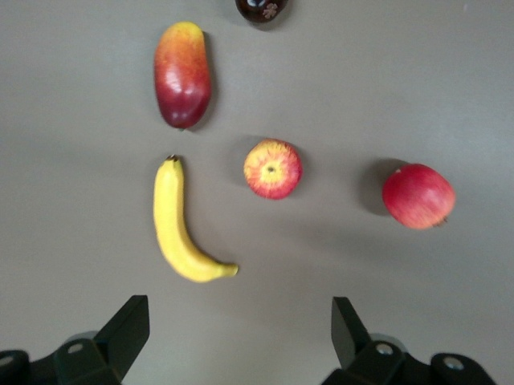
> In the camera view, which way is the pinkish-red round fruit at pixel (418, 196) from the apple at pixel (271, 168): left or right?
right
> In terms of the image's left and right, which way does the banana go to reach the pinkish-red round fruit at pixel (418, 196)?
right
> Hey, can you tell me if the apple is narrower than 0.16 metres? True or false?
true
> To put the banana at the apple, which way in the frame must it move? Answer with up or down.
up
> In the wrist camera image, which vertical direction is the pinkish-red round fruit at pixel (418, 196) from the banana? Reply with down or up.
up
> Does the pinkish-red round fruit at pixel (418, 196) measure under 0.11 metres across? True or false?
true
